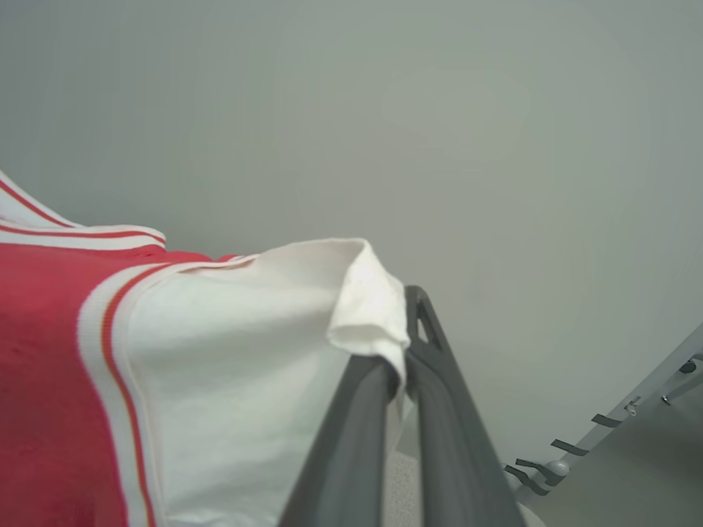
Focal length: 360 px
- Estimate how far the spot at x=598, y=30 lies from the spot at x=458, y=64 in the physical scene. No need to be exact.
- 14 cm
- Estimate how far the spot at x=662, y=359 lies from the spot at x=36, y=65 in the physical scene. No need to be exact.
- 102 cm
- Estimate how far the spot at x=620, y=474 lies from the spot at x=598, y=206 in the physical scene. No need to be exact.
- 100 cm
